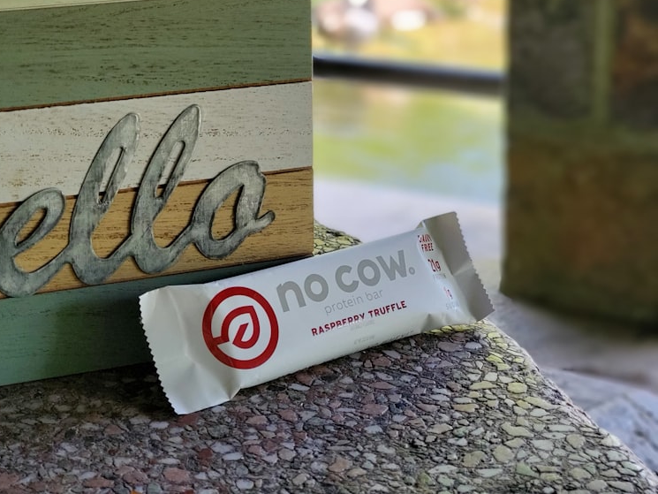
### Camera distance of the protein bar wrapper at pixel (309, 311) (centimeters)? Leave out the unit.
82

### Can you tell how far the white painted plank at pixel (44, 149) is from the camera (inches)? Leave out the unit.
31

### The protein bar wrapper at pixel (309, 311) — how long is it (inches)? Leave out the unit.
6

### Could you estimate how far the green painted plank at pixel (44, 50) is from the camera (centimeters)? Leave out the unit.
78

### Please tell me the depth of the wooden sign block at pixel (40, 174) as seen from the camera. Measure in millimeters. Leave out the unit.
793

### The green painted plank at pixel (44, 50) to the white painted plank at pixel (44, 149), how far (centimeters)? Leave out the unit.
5

